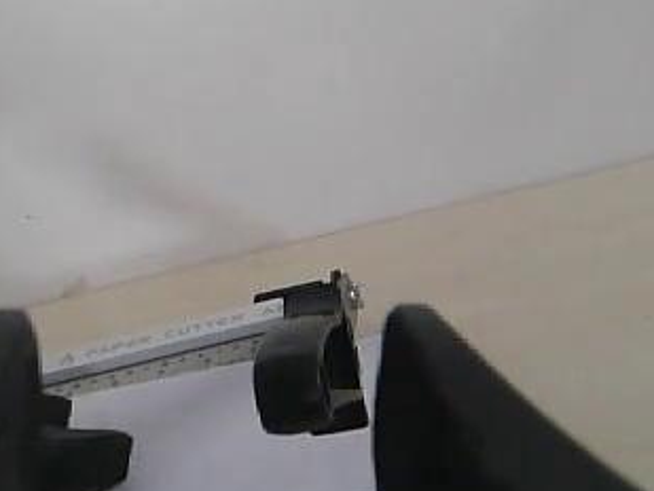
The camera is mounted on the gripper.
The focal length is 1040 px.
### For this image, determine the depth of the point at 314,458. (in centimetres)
48.2 centimetres.

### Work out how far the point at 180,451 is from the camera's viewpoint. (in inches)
20.0 inches.

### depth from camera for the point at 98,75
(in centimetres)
63.7 centimetres.

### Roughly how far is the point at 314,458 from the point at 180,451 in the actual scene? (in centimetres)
6.8 centimetres.

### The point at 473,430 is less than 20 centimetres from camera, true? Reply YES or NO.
YES.

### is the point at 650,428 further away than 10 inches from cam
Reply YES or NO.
YES.

